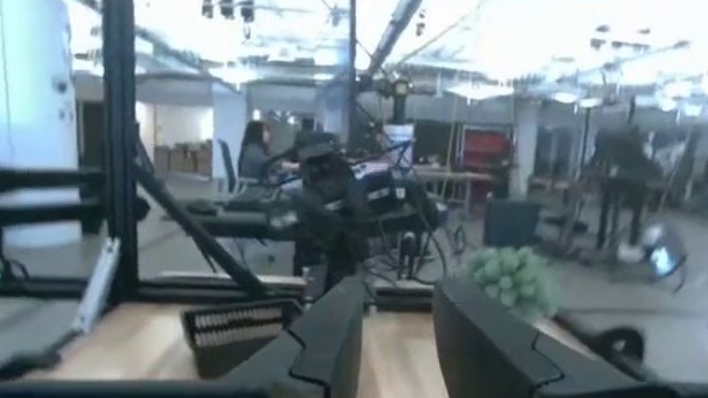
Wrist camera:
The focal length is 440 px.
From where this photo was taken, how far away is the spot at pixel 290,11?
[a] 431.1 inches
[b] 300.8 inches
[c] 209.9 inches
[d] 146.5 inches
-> [d]
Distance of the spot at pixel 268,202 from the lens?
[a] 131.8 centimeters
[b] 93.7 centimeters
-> [a]
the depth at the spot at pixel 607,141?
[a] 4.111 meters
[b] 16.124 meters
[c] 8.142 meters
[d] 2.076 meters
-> [a]
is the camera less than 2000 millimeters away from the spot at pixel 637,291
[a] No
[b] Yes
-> [a]
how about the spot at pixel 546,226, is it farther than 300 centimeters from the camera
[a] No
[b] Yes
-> [b]
